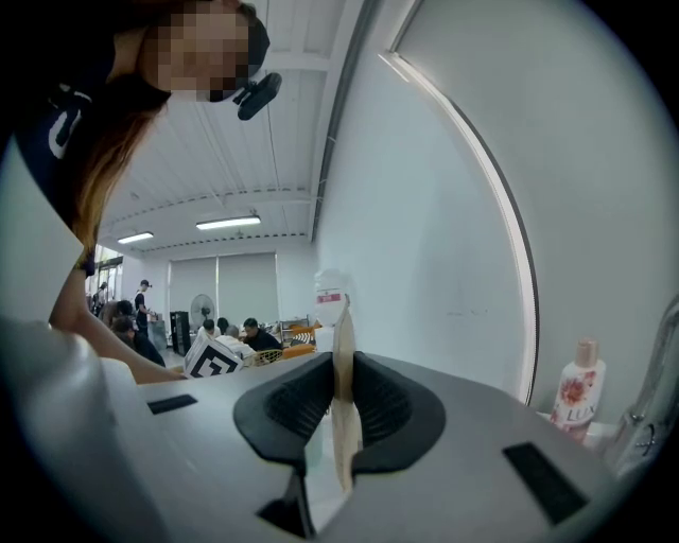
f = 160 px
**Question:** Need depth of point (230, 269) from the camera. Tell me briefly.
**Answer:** Maybe 4.5 m.

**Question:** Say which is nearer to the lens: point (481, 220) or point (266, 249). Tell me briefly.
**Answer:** Closer: point (481, 220)

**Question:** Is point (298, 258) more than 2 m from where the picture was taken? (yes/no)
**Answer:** Yes.

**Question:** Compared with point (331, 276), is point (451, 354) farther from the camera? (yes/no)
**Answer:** No.

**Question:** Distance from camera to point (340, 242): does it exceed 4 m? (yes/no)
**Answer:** No.

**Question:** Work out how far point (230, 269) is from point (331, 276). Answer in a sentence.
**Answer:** The distance is about 4.6 m.

